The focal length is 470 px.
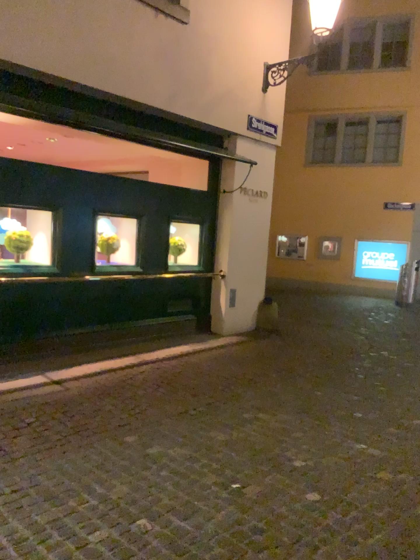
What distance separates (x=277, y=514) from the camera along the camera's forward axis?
262cm

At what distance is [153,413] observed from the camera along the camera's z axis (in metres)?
4.03

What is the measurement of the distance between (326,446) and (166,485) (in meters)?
1.31

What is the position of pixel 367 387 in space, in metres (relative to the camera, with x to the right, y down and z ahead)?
(1.66, 1.19, 4.93)

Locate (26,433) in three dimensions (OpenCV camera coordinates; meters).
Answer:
(-1.37, 1.19, 3.52)

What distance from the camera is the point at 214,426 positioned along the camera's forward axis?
381 cm

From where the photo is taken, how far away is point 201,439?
3.55 meters

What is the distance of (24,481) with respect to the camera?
286 centimetres

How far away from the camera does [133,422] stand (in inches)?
150

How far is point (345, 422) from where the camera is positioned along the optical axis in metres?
4.00

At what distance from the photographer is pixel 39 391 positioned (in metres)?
4.32

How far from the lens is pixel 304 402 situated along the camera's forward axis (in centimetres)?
445

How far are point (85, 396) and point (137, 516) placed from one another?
1.95 m

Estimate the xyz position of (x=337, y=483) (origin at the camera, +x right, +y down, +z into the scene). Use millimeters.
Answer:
(810, 1330, 2979)
